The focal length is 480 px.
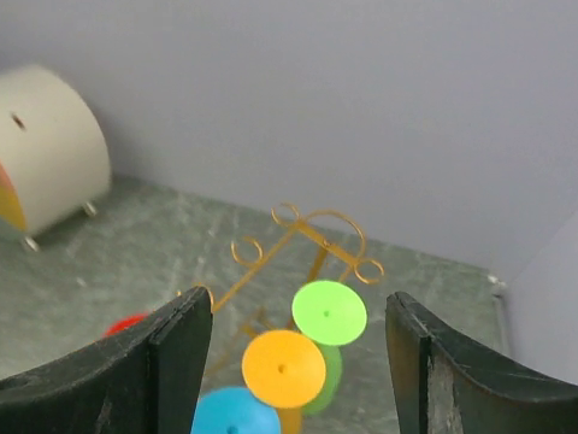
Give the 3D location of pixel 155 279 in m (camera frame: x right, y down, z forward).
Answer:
(-0.237, 0.111, 0.855)

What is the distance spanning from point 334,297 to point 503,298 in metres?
0.665

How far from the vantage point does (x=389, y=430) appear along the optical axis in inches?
28.86

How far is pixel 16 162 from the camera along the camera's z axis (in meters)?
0.698

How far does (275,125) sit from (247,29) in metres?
0.176

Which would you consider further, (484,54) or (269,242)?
(269,242)

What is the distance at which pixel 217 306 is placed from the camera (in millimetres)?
833

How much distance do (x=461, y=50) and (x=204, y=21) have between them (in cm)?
39.1

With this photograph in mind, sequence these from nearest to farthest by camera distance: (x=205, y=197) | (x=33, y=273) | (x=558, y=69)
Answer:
1. (x=558, y=69)
2. (x=33, y=273)
3. (x=205, y=197)

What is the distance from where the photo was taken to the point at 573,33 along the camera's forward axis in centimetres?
65.2

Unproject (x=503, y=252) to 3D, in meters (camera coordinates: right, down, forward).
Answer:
(0.463, 0.076, 0.991)

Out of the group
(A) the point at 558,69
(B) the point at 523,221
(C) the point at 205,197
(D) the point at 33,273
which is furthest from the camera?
(C) the point at 205,197

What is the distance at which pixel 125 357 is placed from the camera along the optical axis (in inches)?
3.58

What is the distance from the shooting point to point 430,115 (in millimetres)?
787

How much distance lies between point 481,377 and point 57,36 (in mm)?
897

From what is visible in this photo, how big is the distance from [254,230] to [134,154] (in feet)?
0.926

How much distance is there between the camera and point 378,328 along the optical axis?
0.865 metres

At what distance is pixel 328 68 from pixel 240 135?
0.712 feet

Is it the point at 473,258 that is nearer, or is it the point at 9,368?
the point at 9,368

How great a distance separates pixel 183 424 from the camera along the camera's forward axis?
11.9cm

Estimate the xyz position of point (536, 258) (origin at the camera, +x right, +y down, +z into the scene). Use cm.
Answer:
(50.9, 8.5, 94.0)

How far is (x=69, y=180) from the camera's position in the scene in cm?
77.6

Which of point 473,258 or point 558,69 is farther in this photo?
point 473,258
